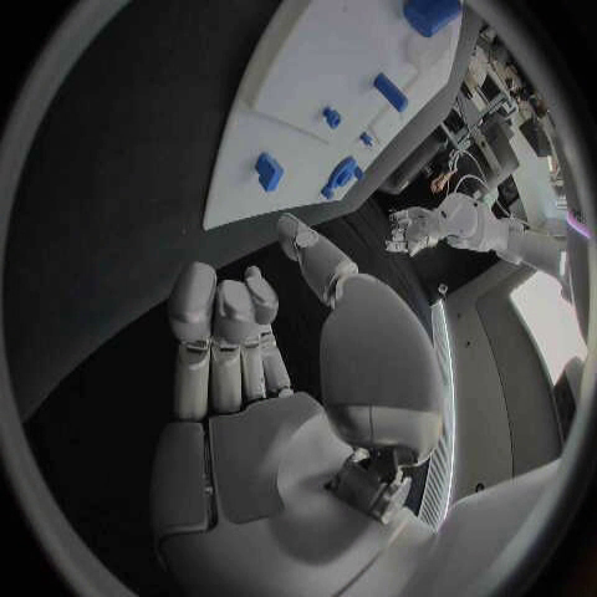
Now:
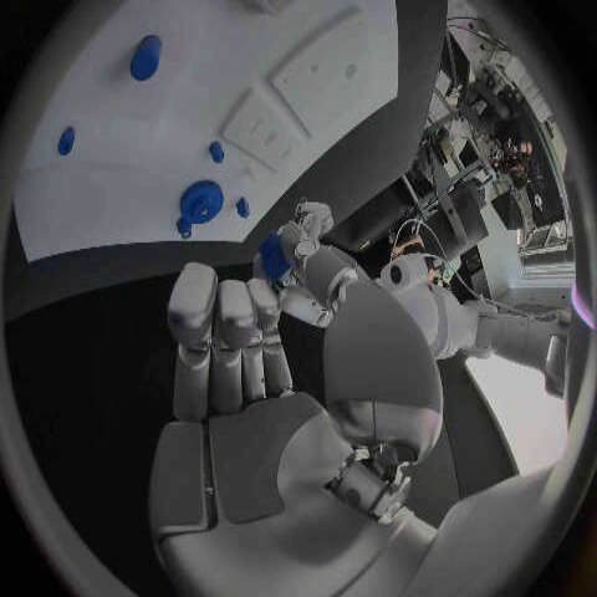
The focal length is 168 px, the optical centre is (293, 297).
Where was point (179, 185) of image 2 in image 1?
[334, 163]
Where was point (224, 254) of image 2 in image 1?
[323, 212]
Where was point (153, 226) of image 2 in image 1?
[306, 194]
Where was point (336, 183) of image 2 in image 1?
[400, 144]
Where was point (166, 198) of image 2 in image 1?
[323, 172]
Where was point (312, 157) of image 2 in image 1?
[395, 133]
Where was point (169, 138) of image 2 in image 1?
[345, 134]
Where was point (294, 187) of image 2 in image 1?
[379, 154]
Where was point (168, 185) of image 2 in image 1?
[329, 164]
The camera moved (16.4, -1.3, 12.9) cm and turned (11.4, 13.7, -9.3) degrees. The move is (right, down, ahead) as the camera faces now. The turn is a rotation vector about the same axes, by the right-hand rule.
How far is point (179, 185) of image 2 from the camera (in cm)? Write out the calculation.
In image 1: (334, 163)
Lens distortion: too large to triangulate
Estimated depth ≈ 15.4 cm
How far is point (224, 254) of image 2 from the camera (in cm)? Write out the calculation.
In image 1: (323, 212)
Lens distortion: too large to triangulate
Estimated depth ≈ 38.4 cm
